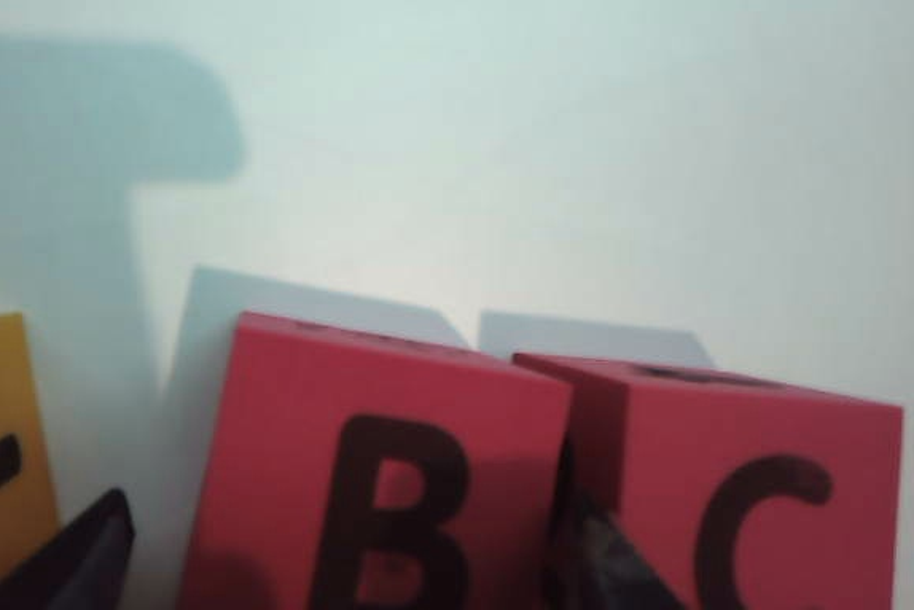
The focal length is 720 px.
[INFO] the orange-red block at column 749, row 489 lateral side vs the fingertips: right
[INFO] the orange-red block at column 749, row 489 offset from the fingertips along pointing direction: 1.5 cm
